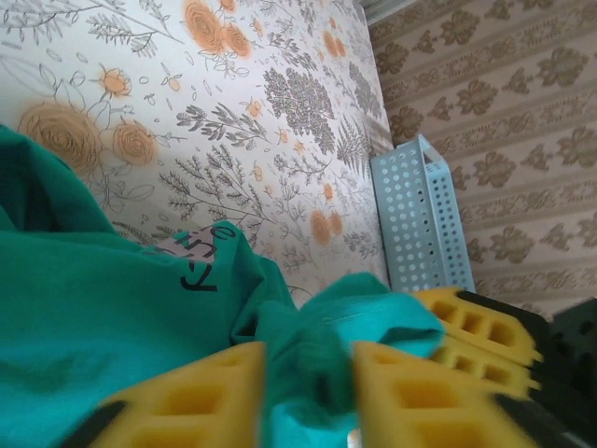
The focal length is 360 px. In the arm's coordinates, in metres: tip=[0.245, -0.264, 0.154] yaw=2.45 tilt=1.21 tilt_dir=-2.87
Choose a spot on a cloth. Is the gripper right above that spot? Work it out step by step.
Cloth: pixel (104, 312)
Where the gripper would land: (308, 357)
Offset right in the image: about -0.005 m
Offset up in the image: about 0.022 m
Image right, in the arm's axes = (cos(yaw), sin(yaw)) = (cos(2.45), sin(2.45)) = (-0.770, 0.638)
Image up, in the arm's axes = (-sin(yaw), cos(yaw)) = (-0.638, -0.770)
Move = offset right * image right + offset up * image up = -0.005 * (-0.770, 0.638) + 0.022 * (-0.638, -0.770) = (-0.010, -0.020) m
Target = tip + move = (0.245, -0.264) + (-0.010, -0.020) = (0.235, -0.284) m
Length of the move = sqrt((-0.010)^2 + (-0.020)^2) = 0.022 m
Lined up (within 0.02 m)? 0.022 >= 0.02, so no
